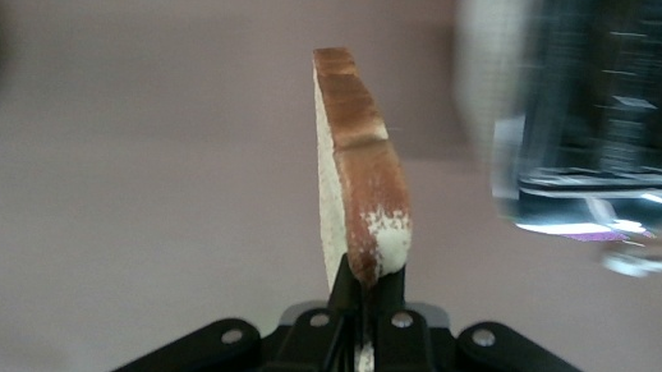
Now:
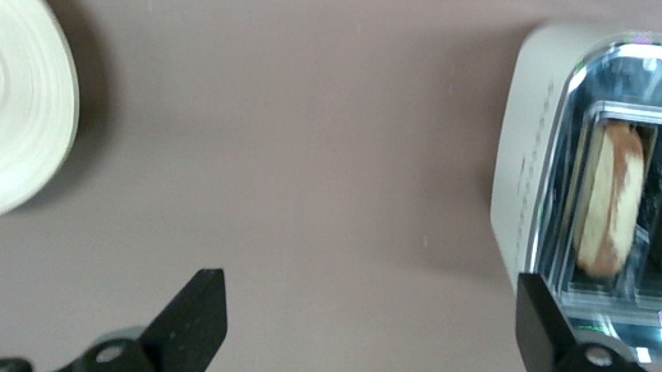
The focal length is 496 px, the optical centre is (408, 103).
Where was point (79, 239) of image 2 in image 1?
[2, 166]
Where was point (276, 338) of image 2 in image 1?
[245, 241]
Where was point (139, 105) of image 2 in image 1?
[25, 6]
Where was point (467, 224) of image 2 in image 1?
[433, 105]
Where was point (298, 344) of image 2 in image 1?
[269, 244]
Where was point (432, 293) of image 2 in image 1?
hidden
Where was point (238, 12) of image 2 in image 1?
out of view
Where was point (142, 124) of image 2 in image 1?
[35, 29]
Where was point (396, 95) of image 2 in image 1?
out of view
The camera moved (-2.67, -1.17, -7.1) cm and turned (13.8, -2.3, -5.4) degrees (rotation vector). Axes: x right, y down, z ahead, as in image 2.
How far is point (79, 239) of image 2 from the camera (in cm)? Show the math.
Same point in image 1: (2, 166)
Lens distortion: small
With the camera's turn undone = (2, 166) rotated by (-13.8, 2.3, 5.4) degrees = (5, 250)
Parallax in x = 5 - 79 = -74 px
Pixels from centre = 5 - 408 = -403 px
Depth = (focal length * move right - pixels from centre * move ahead) / parallax = (496 * (-2.67) - (-403) * (-7.1)) / (-74) = (-1324.32 - 2861.3) / (-74) = -4185.62 / (-74) = 56.6 cm
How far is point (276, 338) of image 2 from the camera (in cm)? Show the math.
Same point in image 1: (245, 241)
Lens distortion: small
With the camera's turn undone = (245, 241) rotated by (-13.8, 2.3, 5.4) degrees = (233, 361)
Parallax in x = 233 - 276 = -43 px
Pixels from centre = 233 - 408 = -175 px
Depth = (focal length * move right - pixels from centre * move ahead) / parallax = (496 * (-2.67) - (-175) * (-7.1)) / (-43) = (-1324.32 - 1242.5) / (-43) = -2566.82 / (-43) = 59.7 cm
